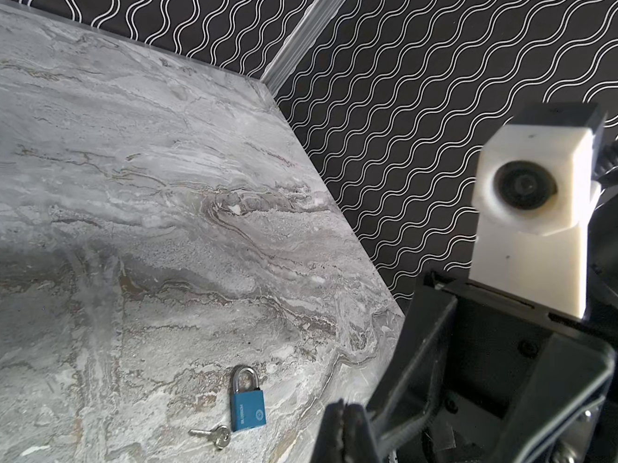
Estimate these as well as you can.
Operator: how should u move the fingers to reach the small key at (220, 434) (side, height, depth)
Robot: left by 12.8 centimeters / down by 22.2 centimeters / forward by 14.4 centimeters
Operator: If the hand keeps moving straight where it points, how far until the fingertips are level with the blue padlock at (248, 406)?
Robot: approx. 17.1 centimeters
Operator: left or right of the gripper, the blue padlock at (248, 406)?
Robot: left
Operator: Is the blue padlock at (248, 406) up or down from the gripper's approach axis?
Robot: down
